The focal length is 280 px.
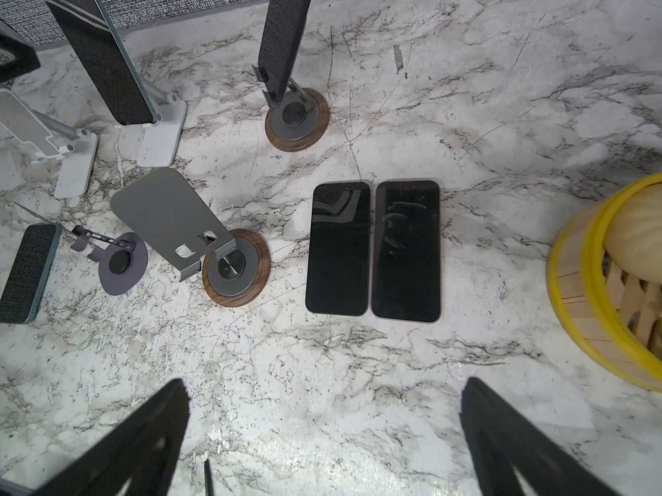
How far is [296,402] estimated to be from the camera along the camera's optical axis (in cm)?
30.4

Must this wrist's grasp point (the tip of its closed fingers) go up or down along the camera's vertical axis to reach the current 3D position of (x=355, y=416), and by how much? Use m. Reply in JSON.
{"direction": "down", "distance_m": 0.112}

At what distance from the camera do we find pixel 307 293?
325 mm

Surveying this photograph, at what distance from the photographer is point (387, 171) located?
0.348m

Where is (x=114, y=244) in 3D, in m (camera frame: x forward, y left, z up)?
(0.407, 0.325, 0.005)

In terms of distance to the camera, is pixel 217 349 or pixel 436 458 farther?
pixel 217 349

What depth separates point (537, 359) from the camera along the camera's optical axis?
10.51 inches

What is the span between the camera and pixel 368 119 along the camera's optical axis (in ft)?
1.218

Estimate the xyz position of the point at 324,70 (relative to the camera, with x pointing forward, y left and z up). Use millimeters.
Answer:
(409, 10, 249)

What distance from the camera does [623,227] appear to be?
0.229 m

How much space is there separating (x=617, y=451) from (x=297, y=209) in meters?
0.367

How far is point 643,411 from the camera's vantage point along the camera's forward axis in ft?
0.797

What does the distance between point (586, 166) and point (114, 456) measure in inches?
16.39

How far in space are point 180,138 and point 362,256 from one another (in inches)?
13.71

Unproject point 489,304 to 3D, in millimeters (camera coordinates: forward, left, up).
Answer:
(287, -159, -53)

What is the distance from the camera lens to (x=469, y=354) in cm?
28.0

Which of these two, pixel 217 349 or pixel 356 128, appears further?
pixel 356 128

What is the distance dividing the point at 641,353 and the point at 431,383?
153 millimetres

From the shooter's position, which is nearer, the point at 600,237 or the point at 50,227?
the point at 600,237

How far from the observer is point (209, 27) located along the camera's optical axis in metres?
0.494

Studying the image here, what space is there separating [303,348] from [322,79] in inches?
13.77

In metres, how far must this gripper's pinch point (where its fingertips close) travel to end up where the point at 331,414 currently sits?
0.228

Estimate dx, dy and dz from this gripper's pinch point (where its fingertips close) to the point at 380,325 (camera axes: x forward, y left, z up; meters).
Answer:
(0.207, -0.055, -0.030)

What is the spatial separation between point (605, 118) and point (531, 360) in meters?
0.257

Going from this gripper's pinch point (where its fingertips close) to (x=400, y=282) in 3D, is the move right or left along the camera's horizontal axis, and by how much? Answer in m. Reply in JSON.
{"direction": "right", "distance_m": 0.077}

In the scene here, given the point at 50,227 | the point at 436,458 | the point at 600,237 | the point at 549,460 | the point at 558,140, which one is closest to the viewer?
the point at 549,460

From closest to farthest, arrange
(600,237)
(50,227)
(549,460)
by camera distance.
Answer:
(549,460), (600,237), (50,227)
